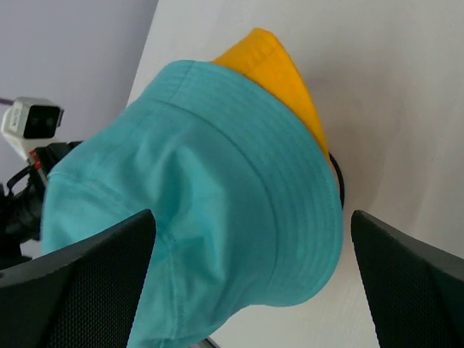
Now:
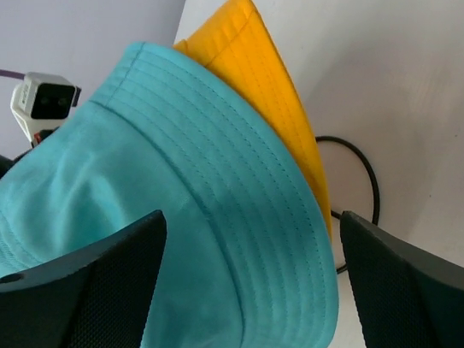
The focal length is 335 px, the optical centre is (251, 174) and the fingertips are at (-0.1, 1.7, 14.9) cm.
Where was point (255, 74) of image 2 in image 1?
[281, 84]
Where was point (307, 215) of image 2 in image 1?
[324, 177]
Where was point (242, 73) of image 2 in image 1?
[271, 83]
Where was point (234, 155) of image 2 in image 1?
[275, 136]
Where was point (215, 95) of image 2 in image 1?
[257, 97]
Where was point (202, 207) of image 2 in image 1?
[255, 170]
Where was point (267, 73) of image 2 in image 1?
[290, 83]
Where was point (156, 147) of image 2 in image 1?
[218, 130]
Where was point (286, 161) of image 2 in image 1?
[310, 140]
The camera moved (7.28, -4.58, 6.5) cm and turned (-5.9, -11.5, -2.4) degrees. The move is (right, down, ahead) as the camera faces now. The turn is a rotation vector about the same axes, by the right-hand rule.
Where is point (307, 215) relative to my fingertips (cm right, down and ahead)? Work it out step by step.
Same point in image 1: (324, 177)
Lens distortion: small
With the camera's turn undone = (324, 177) rotated by (5.9, 11.5, 2.4) degrees = (400, 146)
Shift in x = 400 - 307 = 93 px
Pixels from centre = 400 - 251 = 149 px
Depth = (focal length · move right - pixels from centre · move ahead) / shift = (335 · 7.28 - 149 · 6.5) / 93 = (2438.8 - 968.5) / 93 = 1470.3 / 93 = 15.8 cm
Right of the camera = (x - centre x) · depth / focal length = (307 - 251) · 15.8 / 335 = 2.6 cm
Down from the camera = (y - centre y) · depth / focal length = (215 - 174) · 15.8 / 335 = 1.9 cm
From the fingertips = (right, down, depth) - fingertips = (2.6, 1.9, 15.8) - (-0.1, 1.7, 14.9) = (2.7, 0.2, 0.9) cm
Between the fingers? maybe
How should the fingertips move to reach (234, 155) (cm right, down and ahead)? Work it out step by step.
Same point in image 1: (275, 136)
Lens distortion: small
With the camera's turn undone = (275, 136) rotated by (5.9, 11.5, 2.4) degrees = (348, 101)
Shift in x = 348 - 234 = 114 px
Pixels from centre = 348 - 251 = 97 px
Depth = (focal length · move right - pixels from centre · move ahead) / shift = (335 · 7.28 - 97 · 6.5) / 114 = (2438.8 - 630.5) / 114 = 1808.3 / 114 = 15.9 cm
Right of the camera = (x - centre x) · depth / focal length = (234 - 251) · 15.9 / 335 = -0.8 cm
Down from the camera = (y - centre y) · depth / focal length = (155 - 174) · 15.9 / 335 = -0.9 cm
From the fingertips = (right, down, depth) - fingertips = (-0.8, -0.9, 15.9) - (-0.1, 1.7, 14.9) = (-0.7, -2.6, 1.0) cm
Between the fingers? no
